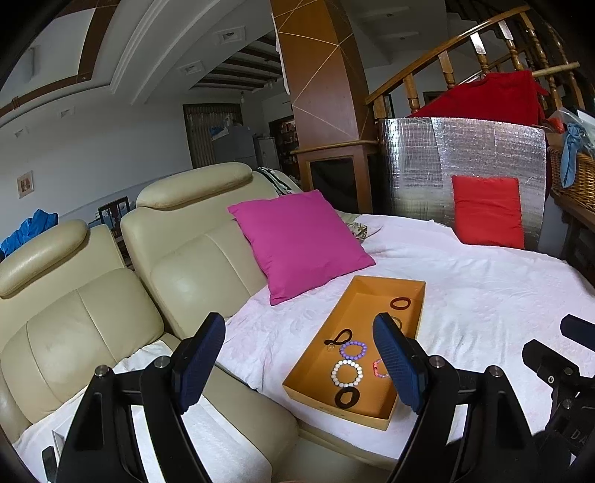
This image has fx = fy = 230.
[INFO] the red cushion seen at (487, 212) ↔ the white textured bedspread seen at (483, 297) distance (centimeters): 61.0
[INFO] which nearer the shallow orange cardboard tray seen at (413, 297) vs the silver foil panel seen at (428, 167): shallow orange cardboard tray
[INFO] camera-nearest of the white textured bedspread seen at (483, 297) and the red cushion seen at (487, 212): white textured bedspread
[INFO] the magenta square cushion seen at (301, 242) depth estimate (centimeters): 70.9
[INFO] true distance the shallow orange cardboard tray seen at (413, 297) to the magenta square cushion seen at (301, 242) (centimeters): 36.9
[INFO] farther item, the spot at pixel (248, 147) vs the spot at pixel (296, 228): spot at pixel (248, 147)
